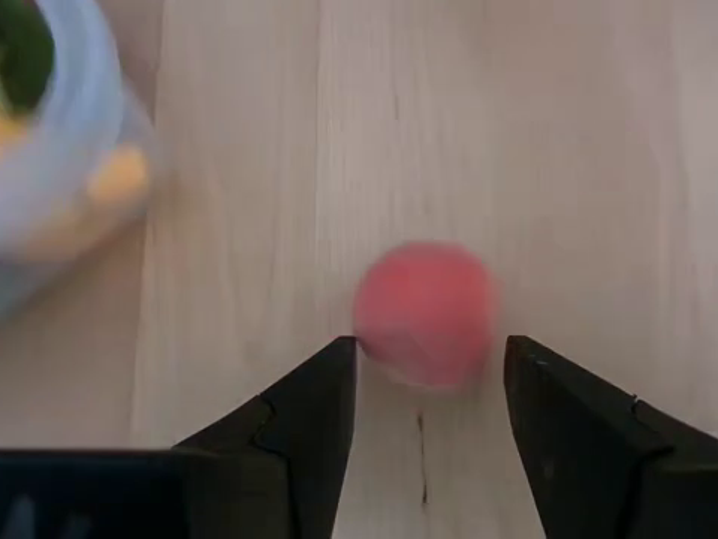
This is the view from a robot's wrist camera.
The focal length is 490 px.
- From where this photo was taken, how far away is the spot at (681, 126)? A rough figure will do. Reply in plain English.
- It's roughly 12 cm from the lens.
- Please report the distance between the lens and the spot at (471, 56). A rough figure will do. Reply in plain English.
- Looks like 13 cm.
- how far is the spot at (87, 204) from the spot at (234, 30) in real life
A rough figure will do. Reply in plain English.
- Best guess: 6 cm.
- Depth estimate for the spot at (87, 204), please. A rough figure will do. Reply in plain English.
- Estimated at 12 cm.
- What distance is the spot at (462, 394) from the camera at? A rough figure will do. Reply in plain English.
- The spot at (462, 394) sits about 11 cm away.
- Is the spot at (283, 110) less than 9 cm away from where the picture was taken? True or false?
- False
